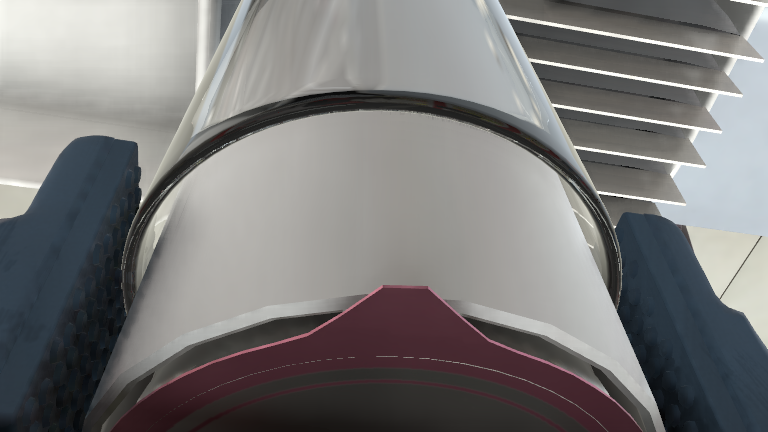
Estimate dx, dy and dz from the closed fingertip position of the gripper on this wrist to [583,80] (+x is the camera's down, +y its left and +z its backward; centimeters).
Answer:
(-5.5, -7.2, -12.5)

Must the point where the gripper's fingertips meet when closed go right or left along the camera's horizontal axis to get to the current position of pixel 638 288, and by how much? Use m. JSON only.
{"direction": "right", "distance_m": 0.042}

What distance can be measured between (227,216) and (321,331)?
2.6 cm

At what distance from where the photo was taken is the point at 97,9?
33.3 centimetres

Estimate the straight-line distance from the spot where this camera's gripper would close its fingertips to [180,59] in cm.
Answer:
25.1

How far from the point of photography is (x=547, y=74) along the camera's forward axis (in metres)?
0.254

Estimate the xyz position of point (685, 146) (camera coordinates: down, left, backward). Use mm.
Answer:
(-25, -109, -265)

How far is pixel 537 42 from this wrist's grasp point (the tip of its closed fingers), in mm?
139

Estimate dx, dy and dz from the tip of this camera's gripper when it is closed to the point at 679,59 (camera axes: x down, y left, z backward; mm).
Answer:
(-61, -103, -119)

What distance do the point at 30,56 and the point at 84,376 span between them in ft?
0.961

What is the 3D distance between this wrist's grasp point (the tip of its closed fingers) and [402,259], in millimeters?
56

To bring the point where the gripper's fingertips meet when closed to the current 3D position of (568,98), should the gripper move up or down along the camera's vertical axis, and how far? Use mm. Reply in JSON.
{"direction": "up", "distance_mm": 48}

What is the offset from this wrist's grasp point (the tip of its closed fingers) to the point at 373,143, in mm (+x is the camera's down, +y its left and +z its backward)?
(-17, -1, 37)

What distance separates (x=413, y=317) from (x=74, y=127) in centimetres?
32.4

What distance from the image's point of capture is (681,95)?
263 mm

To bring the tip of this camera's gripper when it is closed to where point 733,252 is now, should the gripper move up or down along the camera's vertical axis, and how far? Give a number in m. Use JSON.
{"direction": "down", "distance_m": 0.068}

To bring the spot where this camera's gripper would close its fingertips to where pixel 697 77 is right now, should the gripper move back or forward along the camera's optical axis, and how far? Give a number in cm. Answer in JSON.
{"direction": "forward", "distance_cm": 11.4}

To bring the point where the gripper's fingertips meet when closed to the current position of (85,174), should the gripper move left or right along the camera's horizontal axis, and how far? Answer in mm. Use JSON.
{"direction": "left", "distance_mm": 40}

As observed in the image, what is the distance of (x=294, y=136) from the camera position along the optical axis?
0.098m

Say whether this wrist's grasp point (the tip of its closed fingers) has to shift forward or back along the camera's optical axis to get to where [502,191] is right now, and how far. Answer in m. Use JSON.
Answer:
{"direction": "back", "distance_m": 0.039}
